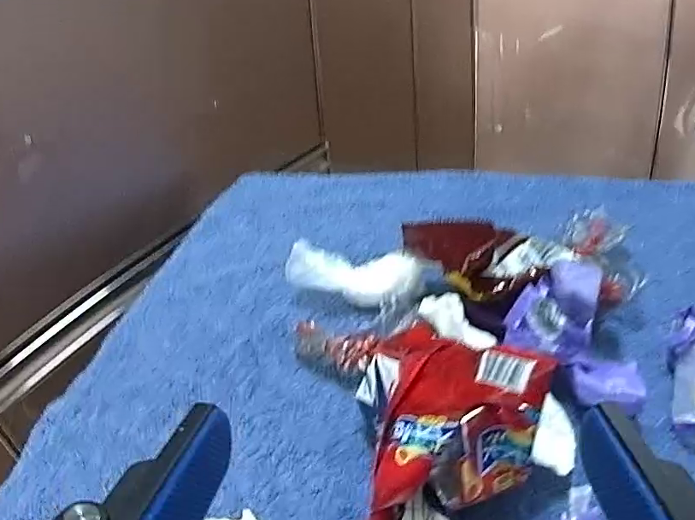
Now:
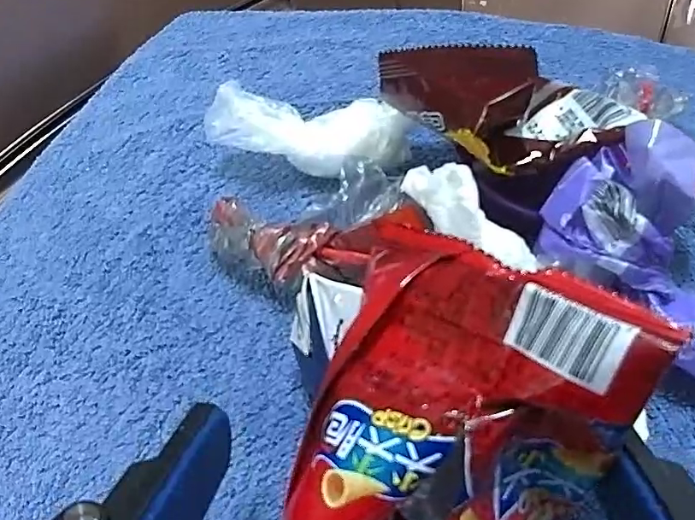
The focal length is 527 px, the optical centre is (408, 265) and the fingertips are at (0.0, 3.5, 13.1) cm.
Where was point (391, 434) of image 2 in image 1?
[427, 425]
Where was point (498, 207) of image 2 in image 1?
[479, 319]
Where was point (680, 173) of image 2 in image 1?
[585, 288]
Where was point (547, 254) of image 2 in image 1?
[509, 343]
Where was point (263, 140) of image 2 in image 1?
[325, 282]
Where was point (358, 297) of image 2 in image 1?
[398, 370]
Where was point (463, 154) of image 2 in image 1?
[455, 287]
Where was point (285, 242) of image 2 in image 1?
[348, 346]
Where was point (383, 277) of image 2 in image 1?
[410, 360]
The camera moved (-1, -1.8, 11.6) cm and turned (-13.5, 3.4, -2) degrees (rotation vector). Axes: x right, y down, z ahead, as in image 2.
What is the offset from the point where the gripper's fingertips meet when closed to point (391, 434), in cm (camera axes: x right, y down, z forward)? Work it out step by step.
Match in image 1: (427, 425)
Lens distortion: small
With the camera's turn undone = (427, 425) rotated by (13.5, -3.4, 2) degrees = (392, 296)
Shift in y = 296 - 434 = -138 px
Pixels from centre = 296 - 265 = 31 px
Depth = (focal length * move down - pixels from centre * move ahead) / shift = (527 * (-1.8) - 31 * 11.6) / (-138) = (-948.6 - 359.6) / (-138) = -1308.2 / (-138) = 9.5 cm
Right of the camera ≈ -0.3 cm
Down from the camera ≈ 3.2 cm
From the fingertips = (right, down, depth) - fingertips = (-0.3, 3.2, 9.5) - (0.0, 3.5, 13.1) = (-0.3, -0.3, -3.6) cm
Between the fingers? maybe
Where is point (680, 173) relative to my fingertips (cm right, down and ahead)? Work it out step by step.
Match in image 1: (585, 288)
Lens distortion: too large to triangulate
Depth ≈ 14.8 cm
Right of the camera ≈ 8.6 cm
Down from the camera ≈ -2.9 cm
From the fingertips = (right, down, depth) - fingertips = (8.6, -2.9, 14.8) - (0.0, 3.5, 13.1) = (8.6, -6.4, 1.7) cm
Between the fingers? no
